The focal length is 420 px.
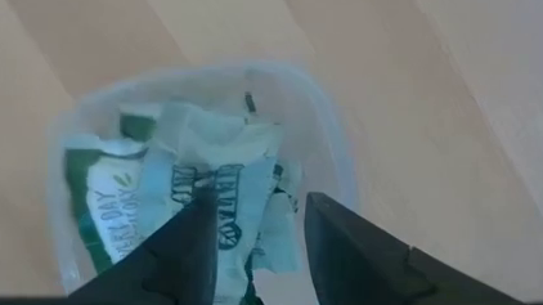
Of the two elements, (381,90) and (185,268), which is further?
(381,90)

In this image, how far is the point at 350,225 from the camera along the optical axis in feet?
0.268

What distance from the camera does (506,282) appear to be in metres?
0.190

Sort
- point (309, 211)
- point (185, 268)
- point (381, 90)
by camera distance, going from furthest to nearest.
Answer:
point (381, 90), point (309, 211), point (185, 268)

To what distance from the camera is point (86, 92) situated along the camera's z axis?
0.504 ft

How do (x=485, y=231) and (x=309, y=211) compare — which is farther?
(x=485, y=231)

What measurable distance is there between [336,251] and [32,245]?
0.131 metres

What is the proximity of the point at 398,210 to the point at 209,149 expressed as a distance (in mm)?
95

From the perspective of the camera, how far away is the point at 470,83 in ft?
0.585

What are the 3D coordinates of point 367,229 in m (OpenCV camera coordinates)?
(0.017, 0.014, 0.080)

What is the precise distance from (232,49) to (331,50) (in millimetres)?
39

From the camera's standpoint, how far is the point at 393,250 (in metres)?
0.072

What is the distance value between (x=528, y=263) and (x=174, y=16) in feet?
0.588

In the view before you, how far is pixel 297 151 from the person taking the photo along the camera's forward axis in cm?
16.8

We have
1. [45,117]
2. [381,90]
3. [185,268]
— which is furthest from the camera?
[381,90]

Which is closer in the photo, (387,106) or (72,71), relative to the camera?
(72,71)

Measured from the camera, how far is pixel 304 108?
0.168 metres

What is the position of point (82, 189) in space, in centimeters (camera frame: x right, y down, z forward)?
(-5.6, 1.1, 11.9)

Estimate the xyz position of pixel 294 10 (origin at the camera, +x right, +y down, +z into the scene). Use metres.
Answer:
(0.008, -0.055, 0.164)

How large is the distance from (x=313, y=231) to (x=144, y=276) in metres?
0.045

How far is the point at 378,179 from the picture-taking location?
0.176 metres

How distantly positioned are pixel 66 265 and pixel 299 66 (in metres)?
0.122

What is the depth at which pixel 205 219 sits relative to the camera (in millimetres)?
82
